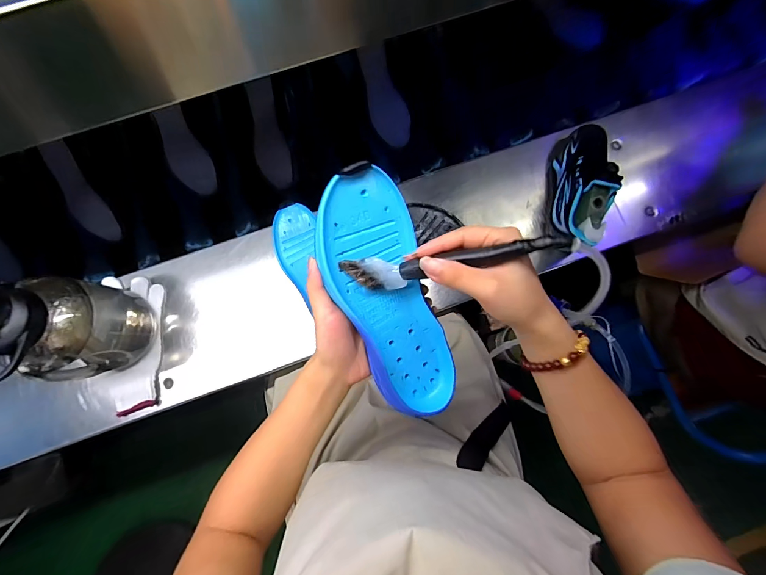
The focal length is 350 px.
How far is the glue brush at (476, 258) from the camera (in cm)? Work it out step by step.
Edges: (342, 271), (580, 243)
True span parallel to the image plane ≈ 19.3 cm
Span in pixels = √((580 − 342)² + (271 − 243)²) = 240 px
Distance from the camera = focal length × true span ÷ span in pixels = 350 × 19.3 ÷ 240 = 28.1 cm
